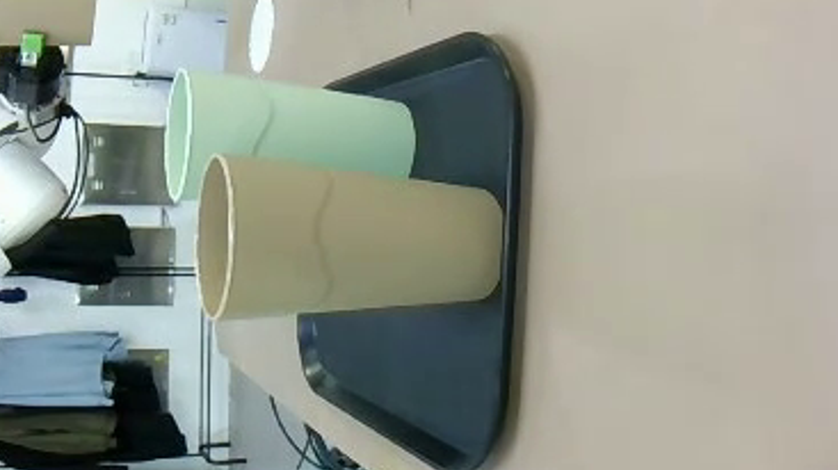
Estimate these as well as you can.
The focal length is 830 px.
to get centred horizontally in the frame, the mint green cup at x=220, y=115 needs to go right.
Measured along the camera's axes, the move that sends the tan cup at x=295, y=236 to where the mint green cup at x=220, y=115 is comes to 56 mm to the left, 82 mm up and 92 mm forward.
